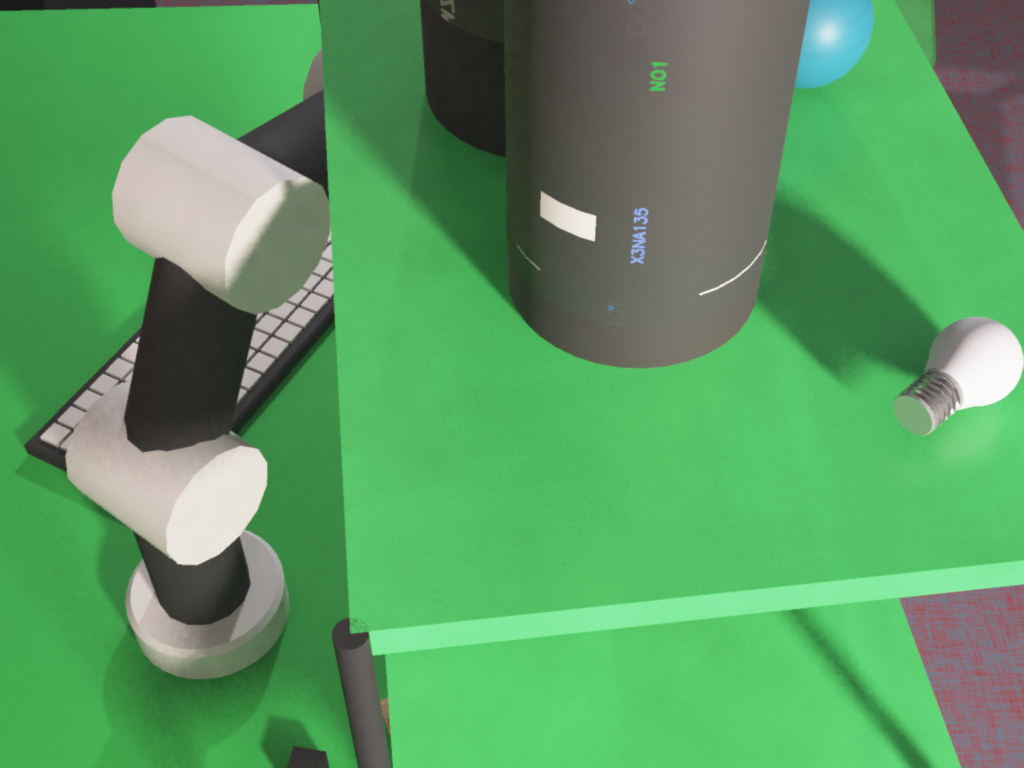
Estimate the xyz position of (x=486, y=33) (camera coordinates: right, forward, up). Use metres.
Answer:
(-0.007, 0.374, 0.097)

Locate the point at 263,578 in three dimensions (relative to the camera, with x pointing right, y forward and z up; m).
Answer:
(-0.168, 0.915, -0.131)

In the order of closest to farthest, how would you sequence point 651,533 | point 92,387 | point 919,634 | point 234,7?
1. point 651,533
2. point 92,387
3. point 234,7
4. point 919,634

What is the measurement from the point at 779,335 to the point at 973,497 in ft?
0.215

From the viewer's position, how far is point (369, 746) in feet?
1.070

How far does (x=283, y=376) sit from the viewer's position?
107.7 cm

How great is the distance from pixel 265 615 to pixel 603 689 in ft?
1.499

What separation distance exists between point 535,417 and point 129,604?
0.639m

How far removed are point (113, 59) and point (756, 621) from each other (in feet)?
3.564

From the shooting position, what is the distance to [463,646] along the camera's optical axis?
19.59 inches

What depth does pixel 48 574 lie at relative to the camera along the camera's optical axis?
960 mm

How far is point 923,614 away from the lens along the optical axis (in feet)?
6.048

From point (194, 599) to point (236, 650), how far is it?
46 millimetres

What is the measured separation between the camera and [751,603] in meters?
0.306

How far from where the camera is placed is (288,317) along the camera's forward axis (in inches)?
43.66

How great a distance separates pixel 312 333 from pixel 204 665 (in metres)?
0.311

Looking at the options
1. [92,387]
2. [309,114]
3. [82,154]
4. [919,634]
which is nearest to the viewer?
[309,114]

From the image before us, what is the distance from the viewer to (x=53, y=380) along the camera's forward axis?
108.3 centimetres

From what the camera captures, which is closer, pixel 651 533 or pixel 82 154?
pixel 651 533

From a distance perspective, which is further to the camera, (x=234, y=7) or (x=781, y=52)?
(x=234, y=7)

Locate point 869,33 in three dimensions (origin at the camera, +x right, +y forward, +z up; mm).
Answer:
(107, 407, 105)

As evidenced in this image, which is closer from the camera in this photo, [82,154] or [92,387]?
[92,387]

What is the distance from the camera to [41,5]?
181.4 centimetres
